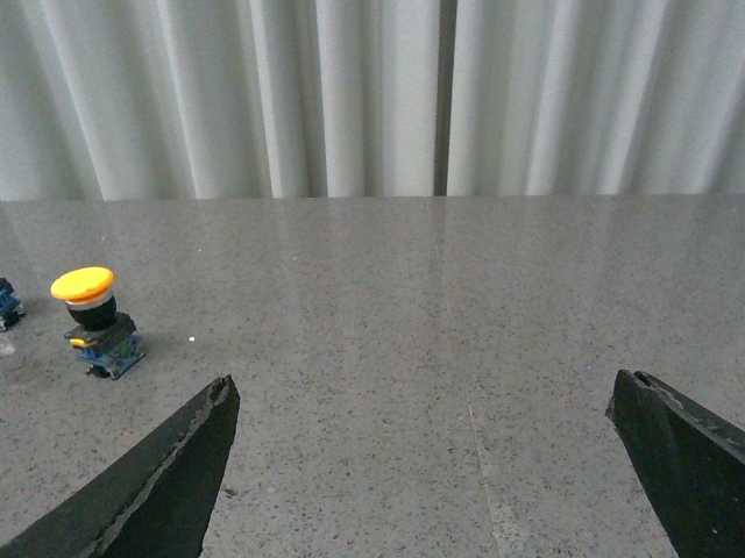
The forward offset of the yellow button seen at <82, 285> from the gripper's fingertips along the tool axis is 19.5 cm.
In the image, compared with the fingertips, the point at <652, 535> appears lower.
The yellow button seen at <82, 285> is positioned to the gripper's left.
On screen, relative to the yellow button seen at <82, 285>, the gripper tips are lower.
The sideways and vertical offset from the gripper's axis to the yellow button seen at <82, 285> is 20.7 cm left and 8.8 cm down.
